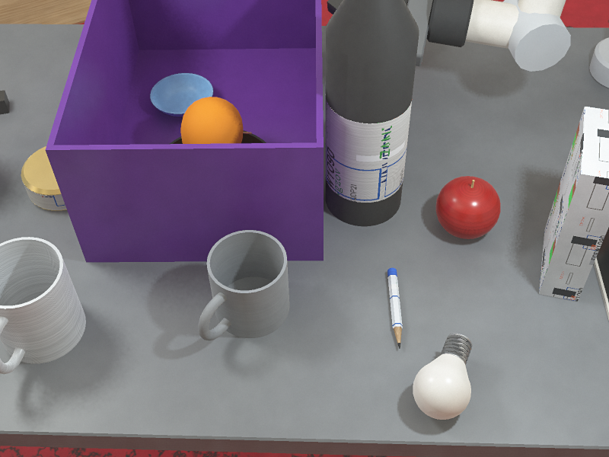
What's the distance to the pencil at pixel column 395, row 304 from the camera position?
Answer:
Roughly 822 millimetres.
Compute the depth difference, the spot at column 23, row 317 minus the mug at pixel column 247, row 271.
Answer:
Depth difference is -112 millimetres.
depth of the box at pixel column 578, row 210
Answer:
Roughly 735 millimetres.
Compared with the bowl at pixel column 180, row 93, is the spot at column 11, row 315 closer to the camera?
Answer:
Yes
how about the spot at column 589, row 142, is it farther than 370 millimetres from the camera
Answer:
Yes
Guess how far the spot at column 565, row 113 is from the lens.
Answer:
1020 millimetres, roughly.
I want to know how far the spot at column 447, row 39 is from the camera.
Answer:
It's about 890 millimetres away.
